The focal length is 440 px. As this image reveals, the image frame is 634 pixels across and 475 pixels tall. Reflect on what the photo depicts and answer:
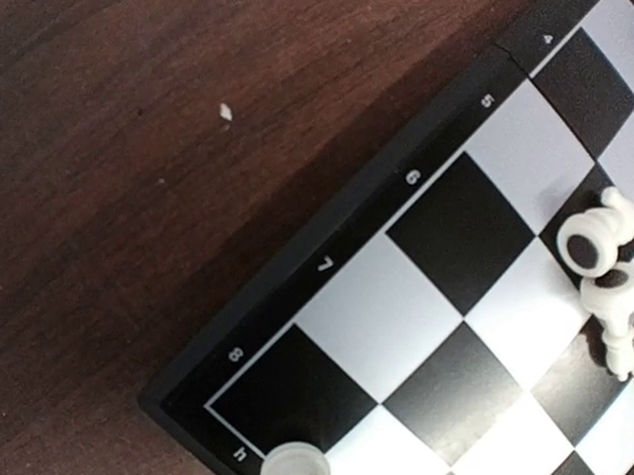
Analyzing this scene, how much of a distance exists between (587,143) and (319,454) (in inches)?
4.59

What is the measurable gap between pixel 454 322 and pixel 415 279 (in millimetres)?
16

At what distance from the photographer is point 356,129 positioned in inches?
4.97

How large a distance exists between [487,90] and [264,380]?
98mm

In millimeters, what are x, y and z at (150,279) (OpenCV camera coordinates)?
(-48, 12, 122)

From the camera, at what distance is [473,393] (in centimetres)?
11.2

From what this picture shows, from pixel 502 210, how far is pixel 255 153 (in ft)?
0.23

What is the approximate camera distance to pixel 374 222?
0.11m

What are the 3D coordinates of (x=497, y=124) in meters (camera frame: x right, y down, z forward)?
(0.049, -0.031, 0.113)

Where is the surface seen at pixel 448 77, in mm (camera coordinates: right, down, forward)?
(41, -50, 128)

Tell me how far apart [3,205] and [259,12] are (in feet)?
0.33

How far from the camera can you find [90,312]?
120 millimetres

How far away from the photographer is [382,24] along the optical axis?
0.13m

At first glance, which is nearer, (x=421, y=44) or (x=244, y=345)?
(x=244, y=345)

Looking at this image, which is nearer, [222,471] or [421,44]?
[222,471]

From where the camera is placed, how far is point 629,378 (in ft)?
0.38

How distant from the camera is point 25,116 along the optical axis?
118mm

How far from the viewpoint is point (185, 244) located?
0.12m

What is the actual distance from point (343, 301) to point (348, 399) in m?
0.03

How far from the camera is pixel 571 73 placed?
0.12 metres
